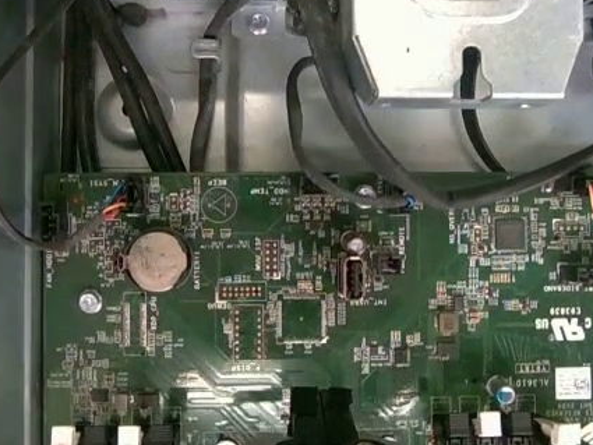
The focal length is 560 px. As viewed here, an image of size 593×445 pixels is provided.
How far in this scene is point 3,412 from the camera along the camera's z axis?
6.57 inches

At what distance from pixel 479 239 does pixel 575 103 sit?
0.225 feet

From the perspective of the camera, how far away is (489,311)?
197mm

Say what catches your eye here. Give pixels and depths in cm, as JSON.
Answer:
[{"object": "board", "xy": [307, 275], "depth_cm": 19.3}]

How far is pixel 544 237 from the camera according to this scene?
0.197 meters

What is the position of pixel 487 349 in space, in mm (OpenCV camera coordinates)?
(67, 44, 197)

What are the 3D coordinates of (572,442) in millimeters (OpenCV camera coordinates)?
(87, 69, 177)

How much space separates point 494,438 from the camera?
0.182 meters

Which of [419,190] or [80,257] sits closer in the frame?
[419,190]

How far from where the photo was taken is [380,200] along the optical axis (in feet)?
0.627

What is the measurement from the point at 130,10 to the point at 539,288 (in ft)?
0.584

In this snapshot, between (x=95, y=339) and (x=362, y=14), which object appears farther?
(x=95, y=339)

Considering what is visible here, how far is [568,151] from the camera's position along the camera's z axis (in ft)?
0.693

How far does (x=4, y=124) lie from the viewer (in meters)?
0.163

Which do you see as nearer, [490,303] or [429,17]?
[429,17]

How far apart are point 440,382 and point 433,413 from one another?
1.1 centimetres

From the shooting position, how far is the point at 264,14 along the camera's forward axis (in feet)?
0.658

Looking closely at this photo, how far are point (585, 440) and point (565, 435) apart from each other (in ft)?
0.098
